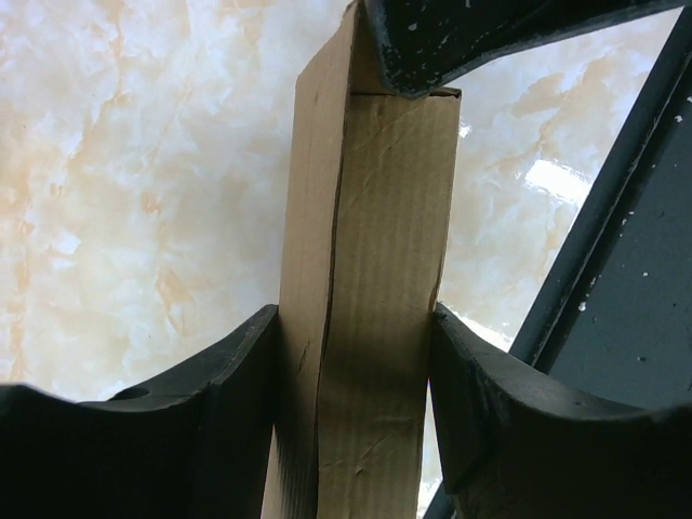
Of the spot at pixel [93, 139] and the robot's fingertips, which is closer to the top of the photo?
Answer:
the spot at pixel [93, 139]
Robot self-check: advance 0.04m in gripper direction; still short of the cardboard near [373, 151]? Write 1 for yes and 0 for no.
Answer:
0
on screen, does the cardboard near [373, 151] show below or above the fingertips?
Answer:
above
